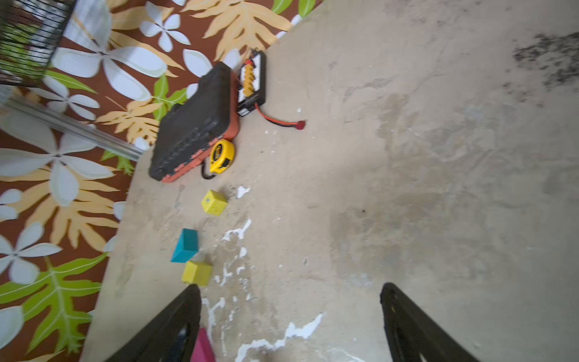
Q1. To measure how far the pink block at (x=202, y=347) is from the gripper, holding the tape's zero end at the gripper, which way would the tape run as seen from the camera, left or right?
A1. left

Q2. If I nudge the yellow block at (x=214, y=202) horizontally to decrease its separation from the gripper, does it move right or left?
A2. right

